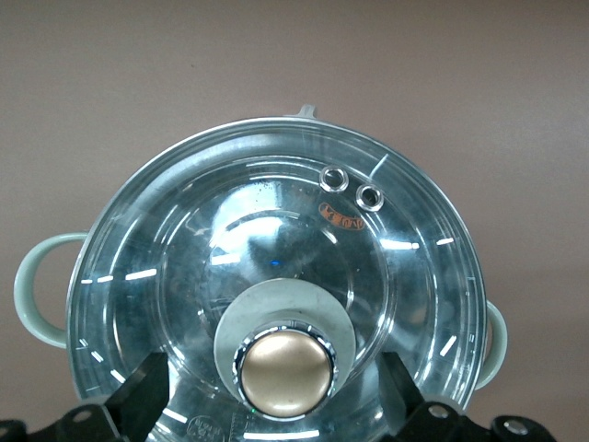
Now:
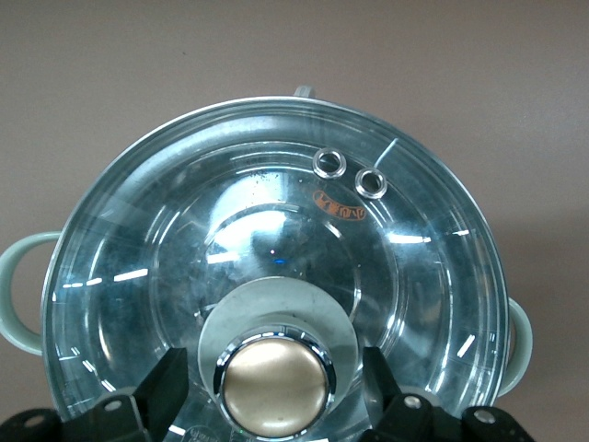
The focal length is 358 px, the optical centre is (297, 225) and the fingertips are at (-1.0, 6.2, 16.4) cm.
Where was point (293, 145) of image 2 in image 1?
[296, 159]
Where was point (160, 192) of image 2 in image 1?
[171, 200]
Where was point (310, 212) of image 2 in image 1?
[308, 219]
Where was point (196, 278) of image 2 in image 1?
[201, 278]
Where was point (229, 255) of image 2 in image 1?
[234, 257]
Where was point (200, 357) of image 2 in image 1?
[216, 349]
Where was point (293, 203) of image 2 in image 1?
[293, 210]
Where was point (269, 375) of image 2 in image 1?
[281, 363]
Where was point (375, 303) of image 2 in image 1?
[366, 304]
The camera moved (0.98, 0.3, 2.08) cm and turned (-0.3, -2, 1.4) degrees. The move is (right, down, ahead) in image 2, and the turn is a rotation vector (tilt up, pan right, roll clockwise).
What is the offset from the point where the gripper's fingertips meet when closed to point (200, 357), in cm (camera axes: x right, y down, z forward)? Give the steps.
In image 1: (216, 349)
Lens distortion: small
Without the rotation = (216, 349) rotated by (0.3, 2, -1.4) degrees = (232, 348)
Disparity in x = 232 − 200 = 32 px
Pixels from centre = 232 − 297 = -65 px
Depth = (focal length × move right − pixels from centre × move ahead) ÷ disparity = (358 × 0.98 − (-65) × 2.08) ÷ 32 = (350.84 − (-135.2)) ÷ 32 = 486.04 ÷ 32 = 15.2 cm
Right of the camera = (x − centre x) × depth ÷ focal length = (200 − 297) × 15.2 ÷ 358 = -4.1 cm
Down from the camera = (y − centre y) × depth ÷ focal length = (357 − 225) × 15.2 ÷ 358 = 5.6 cm
Offset = (right, down, depth) − fingertips = (-4.1, 5.6, 15.2) − (-1.0, 6.2, 16.4) = (-3.1, -0.6, -1.2) cm
Between the fingers? maybe
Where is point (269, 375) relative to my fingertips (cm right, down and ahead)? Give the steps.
In image 1: (281, 363)
Lens distortion: small
Without the rotation = (281, 363) rotated by (0.3, 2, -1.4) degrees = (297, 361)
Disparity in x = 297 − 269 = 28 px
Pixels from centre = 297 − 297 = 0 px
Depth = (focal length × move right − pixels from centre × move ahead) ÷ disparity = (358 × 0.98 − 0 × 2.08) ÷ 28 = (350.84 − 0) ÷ 28 = 350.84 ÷ 28 = 12.5 cm
Right of the camera = (x − centre x) × depth ÷ focal length = (269 − 297) × 12.5 ÷ 358 = -1.0 cm
Down from the camera = (y − centre y) × depth ÷ focal length = (375 − 225) × 12.5 ÷ 358 = 5.2 cm
Offset = (right, down, depth) − fingertips = (-1.0, 5.2, 12.5) − (-1.0, 6.2, 16.4) = (0.0, -1.0, -3.9) cm
Between the fingers? maybe
